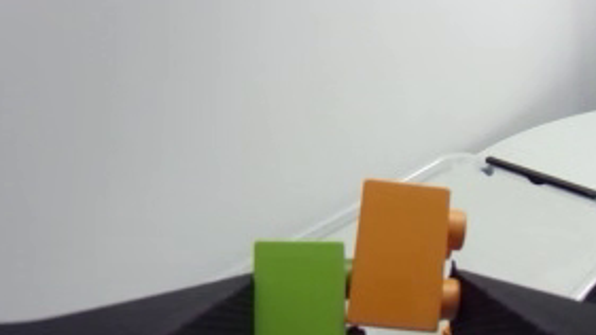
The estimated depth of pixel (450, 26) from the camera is six hundred eighty-two millimetres.
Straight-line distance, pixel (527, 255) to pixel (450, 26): four hundred forty millimetres.
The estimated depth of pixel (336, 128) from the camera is six hundred thirty-five millimetres.
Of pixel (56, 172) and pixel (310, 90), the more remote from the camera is pixel (310, 90).
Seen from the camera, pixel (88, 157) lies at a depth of four hundred ninety-two millimetres.
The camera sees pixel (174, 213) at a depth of five hundred fifty-nine millimetres.
